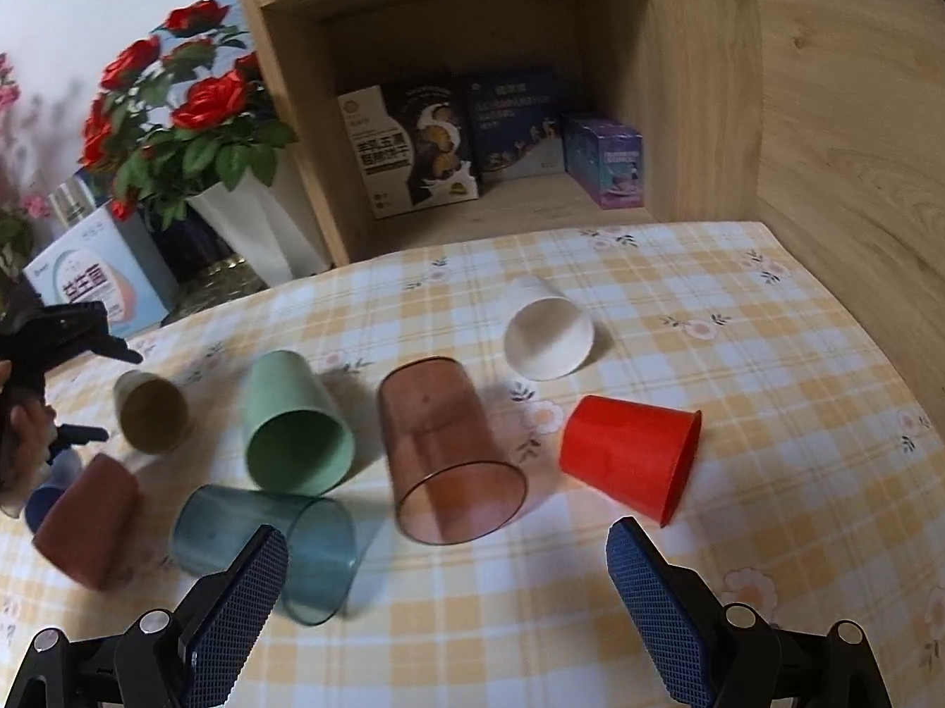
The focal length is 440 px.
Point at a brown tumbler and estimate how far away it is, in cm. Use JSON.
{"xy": [448, 452], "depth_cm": 20.4}
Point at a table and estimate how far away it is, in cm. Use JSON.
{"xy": [522, 653], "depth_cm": 19.2}
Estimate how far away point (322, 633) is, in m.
0.217
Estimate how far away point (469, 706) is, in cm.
17.9
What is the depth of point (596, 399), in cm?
22.9
